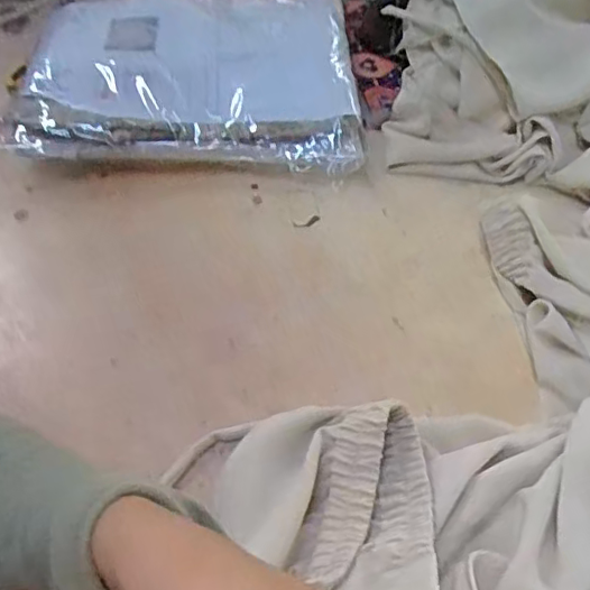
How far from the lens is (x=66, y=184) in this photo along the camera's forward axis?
551 mm

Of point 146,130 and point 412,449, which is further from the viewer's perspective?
point 146,130

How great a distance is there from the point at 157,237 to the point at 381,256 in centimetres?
19.0

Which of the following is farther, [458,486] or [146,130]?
[146,130]

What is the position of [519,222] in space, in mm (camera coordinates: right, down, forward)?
(158, -51, 464)

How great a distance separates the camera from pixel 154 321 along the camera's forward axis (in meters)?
0.47

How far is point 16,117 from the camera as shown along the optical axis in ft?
1.81

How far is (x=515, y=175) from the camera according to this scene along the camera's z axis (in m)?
0.56

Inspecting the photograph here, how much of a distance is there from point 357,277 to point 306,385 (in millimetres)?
99

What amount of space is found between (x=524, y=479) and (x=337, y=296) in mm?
188

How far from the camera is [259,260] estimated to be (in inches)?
20.41

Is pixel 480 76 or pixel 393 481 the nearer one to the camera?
pixel 393 481

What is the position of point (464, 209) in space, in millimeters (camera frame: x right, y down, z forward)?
(144, -73, 558)

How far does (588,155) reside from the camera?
54.2cm

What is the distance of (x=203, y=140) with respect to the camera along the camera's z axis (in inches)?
21.22

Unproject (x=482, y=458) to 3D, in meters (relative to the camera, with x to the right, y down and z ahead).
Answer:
(0.108, 0.094, 0.379)

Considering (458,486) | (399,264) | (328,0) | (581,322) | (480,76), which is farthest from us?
(328,0)

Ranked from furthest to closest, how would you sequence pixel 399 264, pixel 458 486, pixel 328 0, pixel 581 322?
pixel 328 0
pixel 399 264
pixel 581 322
pixel 458 486

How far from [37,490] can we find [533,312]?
1.093ft

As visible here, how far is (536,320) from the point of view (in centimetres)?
43.9

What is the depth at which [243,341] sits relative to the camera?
472mm

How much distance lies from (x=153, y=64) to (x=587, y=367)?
0.42 m

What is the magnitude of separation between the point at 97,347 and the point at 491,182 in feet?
1.16
